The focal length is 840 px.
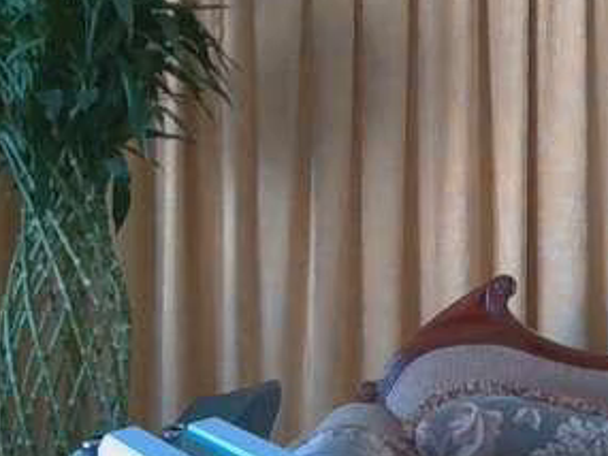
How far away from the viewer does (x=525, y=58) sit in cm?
244.1

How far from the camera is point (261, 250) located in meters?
2.662

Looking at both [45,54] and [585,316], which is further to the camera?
[585,316]

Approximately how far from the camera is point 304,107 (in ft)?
8.595

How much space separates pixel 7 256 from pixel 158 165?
567 mm

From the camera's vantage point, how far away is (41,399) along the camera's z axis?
6.795 feet

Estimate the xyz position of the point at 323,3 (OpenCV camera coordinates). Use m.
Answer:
(0.063, -0.695, 2.597)

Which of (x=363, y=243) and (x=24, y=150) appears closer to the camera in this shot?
(x=24, y=150)

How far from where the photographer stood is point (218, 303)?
268.5 centimetres

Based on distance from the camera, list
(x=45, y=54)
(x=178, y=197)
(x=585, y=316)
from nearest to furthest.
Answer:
(x=45, y=54)
(x=585, y=316)
(x=178, y=197)

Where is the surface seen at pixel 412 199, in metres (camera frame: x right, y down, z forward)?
(0.336, -0.088, 2.561)

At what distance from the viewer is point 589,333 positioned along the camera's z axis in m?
2.393

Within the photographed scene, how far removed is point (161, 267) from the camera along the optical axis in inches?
107.33

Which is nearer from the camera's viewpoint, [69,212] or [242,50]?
[69,212]

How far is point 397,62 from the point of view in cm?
254.9

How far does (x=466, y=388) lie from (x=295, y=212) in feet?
3.388

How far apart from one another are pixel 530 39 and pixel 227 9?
3.082 ft

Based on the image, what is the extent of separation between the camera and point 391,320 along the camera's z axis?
2.579 m

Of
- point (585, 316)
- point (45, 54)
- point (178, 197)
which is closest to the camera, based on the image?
point (45, 54)

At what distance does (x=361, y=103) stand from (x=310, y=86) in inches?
6.62

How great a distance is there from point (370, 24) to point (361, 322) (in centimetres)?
92.0

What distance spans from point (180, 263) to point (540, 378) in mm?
1273

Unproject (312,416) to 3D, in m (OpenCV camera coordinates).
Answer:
(0.034, 0.585, 2.654)
